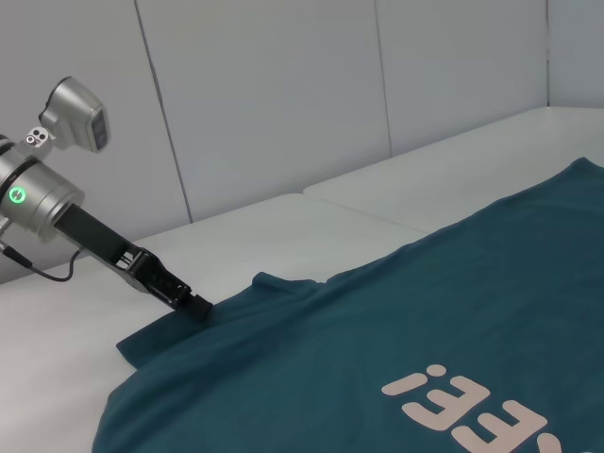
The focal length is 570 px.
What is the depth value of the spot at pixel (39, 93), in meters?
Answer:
0.759
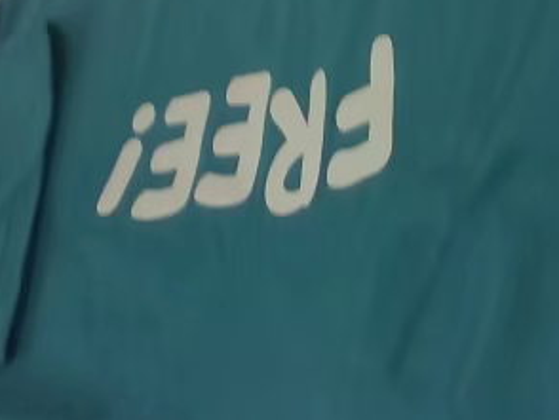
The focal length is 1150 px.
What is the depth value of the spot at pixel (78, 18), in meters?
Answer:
0.601
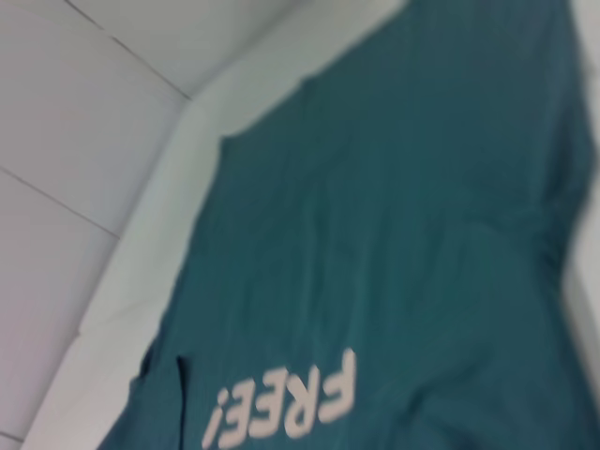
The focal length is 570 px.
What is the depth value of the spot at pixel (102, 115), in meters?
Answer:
1.162
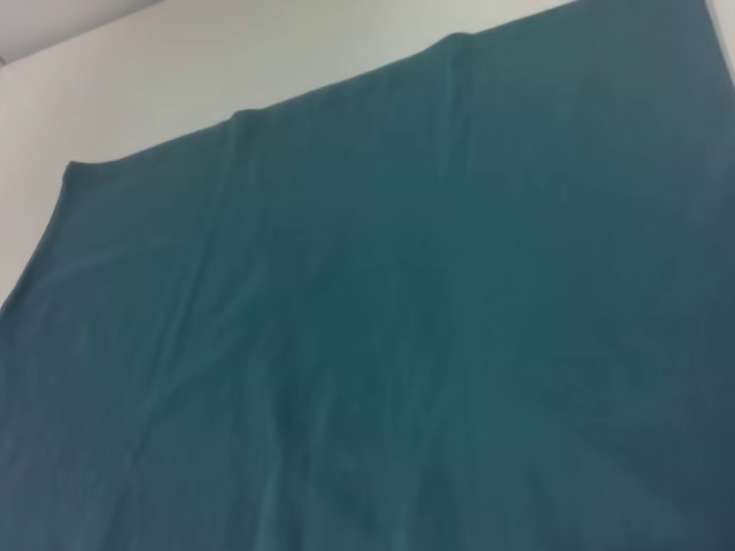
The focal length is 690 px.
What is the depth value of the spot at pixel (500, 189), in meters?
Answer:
0.406
